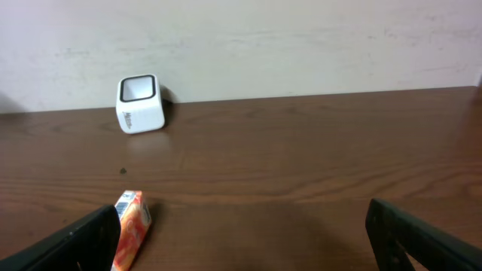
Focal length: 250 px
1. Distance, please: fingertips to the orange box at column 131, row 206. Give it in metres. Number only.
0.201
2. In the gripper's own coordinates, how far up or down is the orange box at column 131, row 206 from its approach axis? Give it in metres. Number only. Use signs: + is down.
0.104
